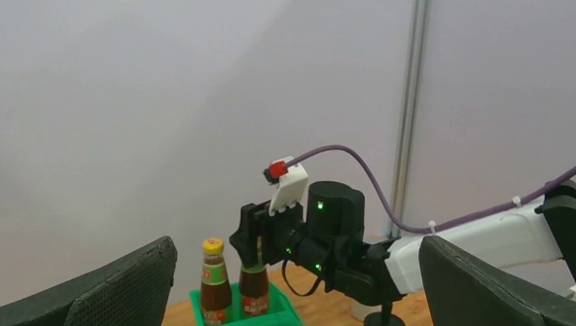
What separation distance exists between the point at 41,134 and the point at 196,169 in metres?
0.251

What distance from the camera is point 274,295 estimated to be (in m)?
0.772

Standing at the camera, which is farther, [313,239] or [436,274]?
[313,239]

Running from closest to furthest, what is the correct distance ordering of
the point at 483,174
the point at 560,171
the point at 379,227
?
the point at 560,171 < the point at 483,174 < the point at 379,227

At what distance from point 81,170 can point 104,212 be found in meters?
0.081

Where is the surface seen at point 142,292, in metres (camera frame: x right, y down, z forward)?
(-0.039, 0.035, 0.112)

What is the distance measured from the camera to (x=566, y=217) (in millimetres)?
371

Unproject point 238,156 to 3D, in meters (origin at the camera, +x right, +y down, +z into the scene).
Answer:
(-0.094, -0.012, 0.817)

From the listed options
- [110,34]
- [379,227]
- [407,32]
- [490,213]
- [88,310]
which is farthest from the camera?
[379,227]

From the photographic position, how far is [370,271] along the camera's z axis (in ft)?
1.650

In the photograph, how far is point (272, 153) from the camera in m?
0.862

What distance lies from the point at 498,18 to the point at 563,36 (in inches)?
5.32

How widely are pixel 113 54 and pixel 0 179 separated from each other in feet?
0.789

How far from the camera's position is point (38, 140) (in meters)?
0.618

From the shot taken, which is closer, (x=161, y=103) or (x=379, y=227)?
(x=161, y=103)

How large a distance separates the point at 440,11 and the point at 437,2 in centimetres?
2.1

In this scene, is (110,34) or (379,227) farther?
(379,227)

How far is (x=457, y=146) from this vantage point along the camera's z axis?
0.957 meters

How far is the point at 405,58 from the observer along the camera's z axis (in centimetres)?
101.1

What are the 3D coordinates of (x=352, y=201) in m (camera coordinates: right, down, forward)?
(0.079, 0.048, 0.509)

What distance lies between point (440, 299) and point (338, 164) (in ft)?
2.785

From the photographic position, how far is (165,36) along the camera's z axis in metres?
0.686

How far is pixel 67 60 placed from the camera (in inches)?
24.28
